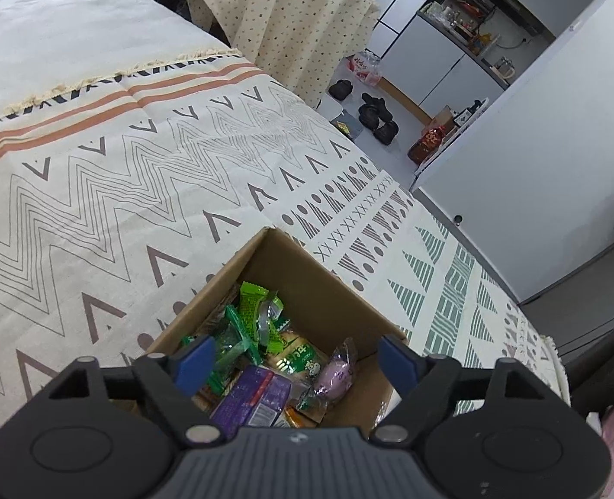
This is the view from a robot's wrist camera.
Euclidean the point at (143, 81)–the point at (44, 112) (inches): 6.8
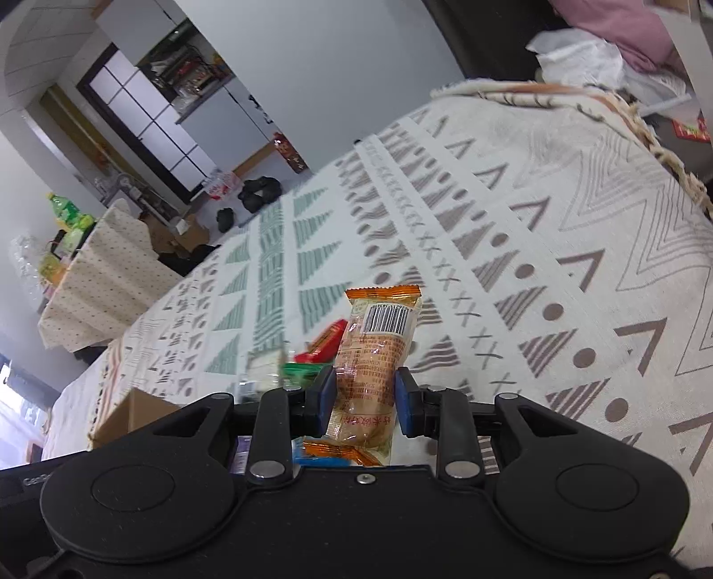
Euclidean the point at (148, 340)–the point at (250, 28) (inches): 49.3
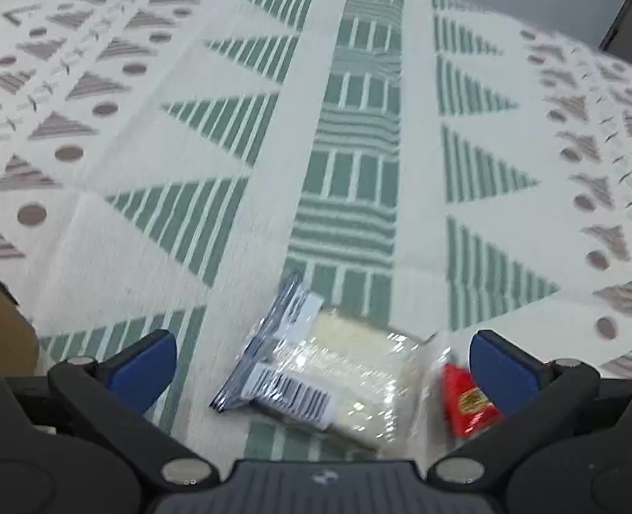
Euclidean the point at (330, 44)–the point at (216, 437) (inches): 11.1
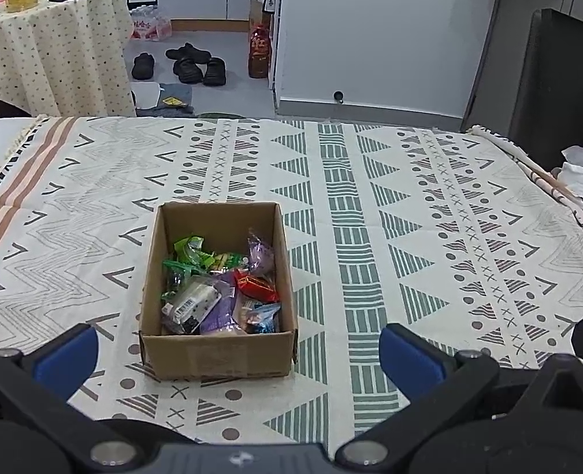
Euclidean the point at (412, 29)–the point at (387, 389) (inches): 63.0
